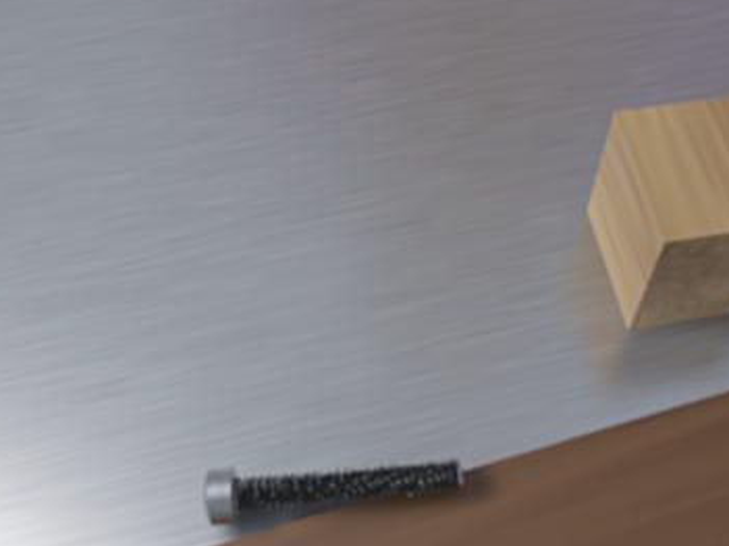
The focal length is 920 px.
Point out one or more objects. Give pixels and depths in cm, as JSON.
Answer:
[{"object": "cube", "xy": [698, 208], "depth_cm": 19.7}, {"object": "bolt", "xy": [318, 486], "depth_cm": 19.5}]

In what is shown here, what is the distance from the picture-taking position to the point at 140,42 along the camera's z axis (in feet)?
0.930

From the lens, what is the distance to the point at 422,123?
263 mm

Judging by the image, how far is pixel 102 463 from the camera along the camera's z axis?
21.1cm

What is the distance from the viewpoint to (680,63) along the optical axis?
273mm

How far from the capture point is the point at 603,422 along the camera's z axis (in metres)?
0.210

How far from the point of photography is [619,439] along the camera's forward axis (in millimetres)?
207

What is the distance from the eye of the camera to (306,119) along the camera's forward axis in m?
0.265

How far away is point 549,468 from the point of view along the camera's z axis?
20.4 centimetres

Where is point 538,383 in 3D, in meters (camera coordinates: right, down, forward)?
(0.042, 0.026, 0.217)
